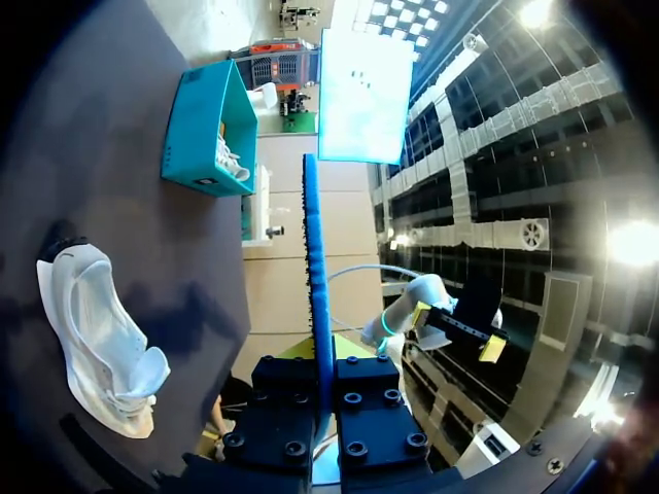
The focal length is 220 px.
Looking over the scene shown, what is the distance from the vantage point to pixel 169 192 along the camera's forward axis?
38.7 centimetres

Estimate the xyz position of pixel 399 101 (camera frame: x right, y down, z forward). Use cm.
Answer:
(51.0, -107.5, 122.1)

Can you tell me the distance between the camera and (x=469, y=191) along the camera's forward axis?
406.8cm

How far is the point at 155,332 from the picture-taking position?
312mm

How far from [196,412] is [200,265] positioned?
1.389ft

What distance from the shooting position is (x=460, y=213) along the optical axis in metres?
4.427

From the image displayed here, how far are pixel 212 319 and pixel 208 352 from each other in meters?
0.114

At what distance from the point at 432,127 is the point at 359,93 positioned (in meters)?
5.176

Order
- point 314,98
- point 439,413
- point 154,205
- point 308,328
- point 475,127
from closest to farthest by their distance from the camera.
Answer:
1. point 154,205
2. point 308,328
3. point 475,127
4. point 439,413
5. point 314,98

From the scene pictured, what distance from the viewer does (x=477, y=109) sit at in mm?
3267

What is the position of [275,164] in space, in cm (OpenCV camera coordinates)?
(-63.6, -107.7, 246.3)

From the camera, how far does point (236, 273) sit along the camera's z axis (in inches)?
36.03

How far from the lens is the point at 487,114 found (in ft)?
9.972

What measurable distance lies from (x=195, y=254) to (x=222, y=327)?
31.2cm

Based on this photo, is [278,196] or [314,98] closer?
[278,196]

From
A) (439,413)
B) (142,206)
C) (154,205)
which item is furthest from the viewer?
(439,413)

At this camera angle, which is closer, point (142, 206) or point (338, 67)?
point (142, 206)

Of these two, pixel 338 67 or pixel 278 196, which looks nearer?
pixel 338 67

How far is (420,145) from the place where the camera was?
5508mm

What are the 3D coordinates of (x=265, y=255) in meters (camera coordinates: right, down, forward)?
(-0.682, 0.040, 2.321)

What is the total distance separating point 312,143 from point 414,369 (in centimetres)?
698.3

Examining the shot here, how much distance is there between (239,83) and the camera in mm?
434

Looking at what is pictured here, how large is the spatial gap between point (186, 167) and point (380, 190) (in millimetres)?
7891
